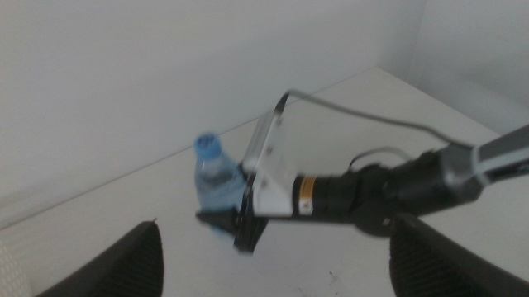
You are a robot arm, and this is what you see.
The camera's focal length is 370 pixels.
Operator: Ignoring left-right and up-down, how far ahead of the fingers along the tool axis is the bottle at (219, 180)? Tell me briefly.
Robot: 31.9 cm or so.
Operator: gripper to the bottle at (219, 180): go left or go right? Tell me briefly.
Robot: Left, I think.
